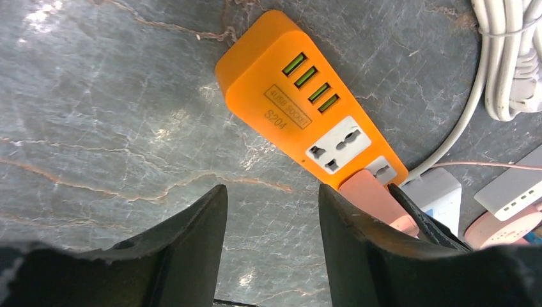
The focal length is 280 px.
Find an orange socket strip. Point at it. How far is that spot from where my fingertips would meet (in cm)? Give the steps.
Where the fingertips would meet: pixel (271, 189), depth ~ 14.9 cm
Orange socket strip: pixel (287, 93), depth ~ 13.3 cm
Ahead = object depth - fingertip depth = 13.3 - 14.9 = -1.6 cm
Right of the fingertips ~ 0.8 cm
Down from the fingertips ~ -4.8 cm
Distance = sqrt(ahead**2 + right**2 + down**2) = sqrt((-1.6)**2 + 0.8**2 + (-4.8)**2) = 5.1 cm
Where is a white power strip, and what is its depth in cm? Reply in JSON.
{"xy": [512, 191], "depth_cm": 31.8}
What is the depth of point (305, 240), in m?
0.290
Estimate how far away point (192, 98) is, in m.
0.154
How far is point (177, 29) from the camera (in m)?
0.130
